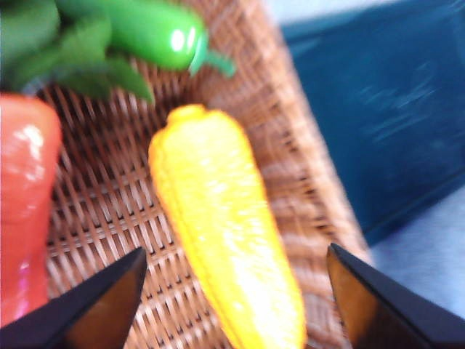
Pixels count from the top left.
Query: Consider the corn near (224, 248). Is the red vegetable near (22, 203) to its right or its left in the image?
Result: left
Query: If the gripper has to reach the red vegetable near (22, 203), which way should it move vertically in the image, up or down?
Result: up
Query: Is the glossy green pepper near (149, 29) more than 240 millimetres from the gripper's fingertips in a straight line?
Result: no
Query: Considering only the image's vertical axis, to reach the glossy green pepper near (149, 29), which way does the corn near (224, 248) need to move?
Result: up
